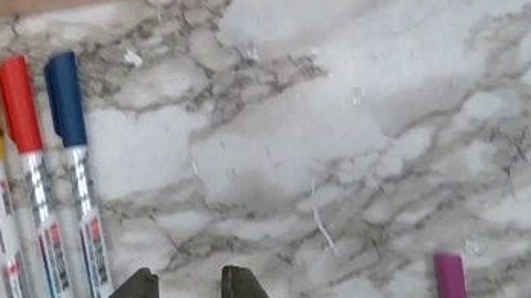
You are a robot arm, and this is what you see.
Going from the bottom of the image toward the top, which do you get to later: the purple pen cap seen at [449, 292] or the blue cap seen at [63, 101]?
The blue cap.
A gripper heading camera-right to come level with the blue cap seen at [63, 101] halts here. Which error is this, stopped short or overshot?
Overshot.
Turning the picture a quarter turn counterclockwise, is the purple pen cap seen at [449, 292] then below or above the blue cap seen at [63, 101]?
Above.
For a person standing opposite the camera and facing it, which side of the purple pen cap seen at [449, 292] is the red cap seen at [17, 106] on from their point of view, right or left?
Right.
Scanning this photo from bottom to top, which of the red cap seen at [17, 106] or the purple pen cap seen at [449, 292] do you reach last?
The red cap.
